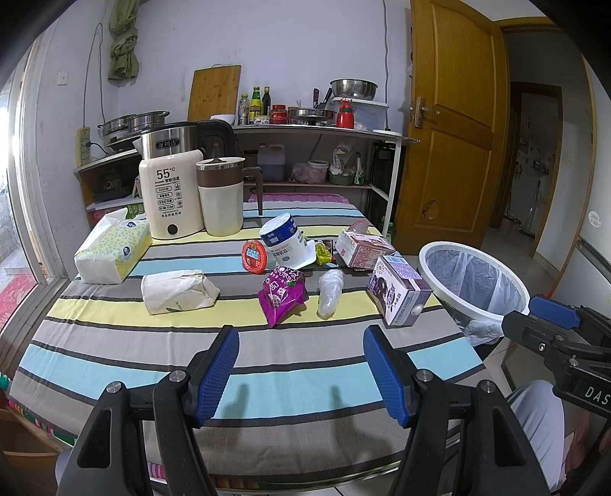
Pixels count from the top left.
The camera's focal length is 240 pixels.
### does point 197,178 exceed 8.3 in in distance from the camera
(Y/N)
Y

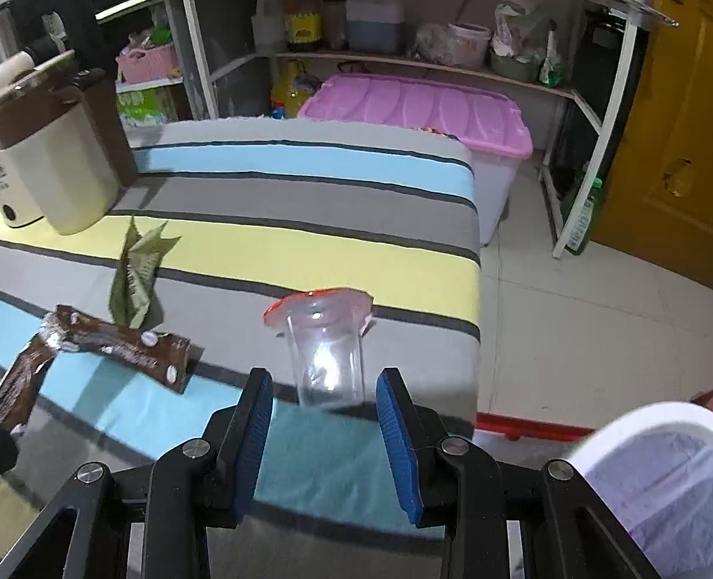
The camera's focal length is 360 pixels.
### does point 97,108 exceed 3 in in distance from the camera
(Y/N)
Y

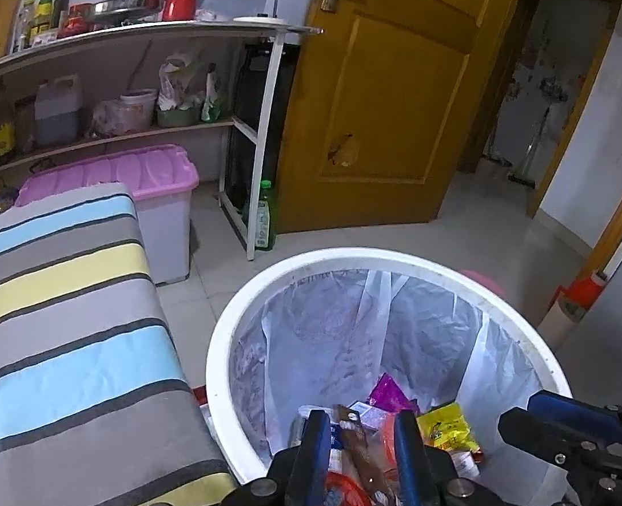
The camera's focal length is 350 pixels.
### does point 391,342 exceed 25 in in distance from the camera
(Y/N)
N

